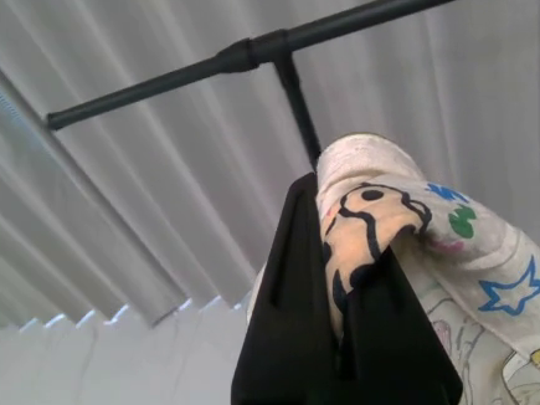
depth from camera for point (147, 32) approx. 1.058 m
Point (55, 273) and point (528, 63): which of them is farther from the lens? point (55, 273)
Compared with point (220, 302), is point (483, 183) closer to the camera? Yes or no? yes
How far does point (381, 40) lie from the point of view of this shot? approx. 0.977 m
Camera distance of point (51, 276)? approx. 1.783 m
